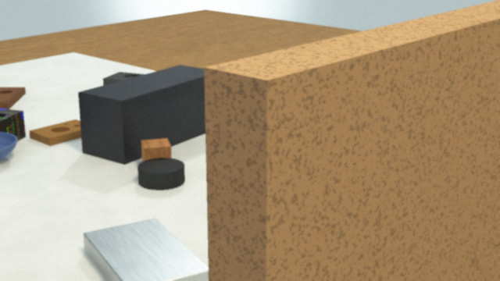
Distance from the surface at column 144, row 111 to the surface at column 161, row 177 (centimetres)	12 centimetres
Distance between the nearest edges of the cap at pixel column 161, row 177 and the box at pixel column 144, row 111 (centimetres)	5 centimetres
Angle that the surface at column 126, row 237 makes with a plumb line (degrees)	90°
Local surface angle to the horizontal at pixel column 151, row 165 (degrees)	0°
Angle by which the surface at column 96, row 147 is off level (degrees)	90°
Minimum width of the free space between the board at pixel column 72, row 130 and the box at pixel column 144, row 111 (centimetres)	5 centimetres
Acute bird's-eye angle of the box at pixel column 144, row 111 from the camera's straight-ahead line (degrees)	36°
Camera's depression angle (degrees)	18°
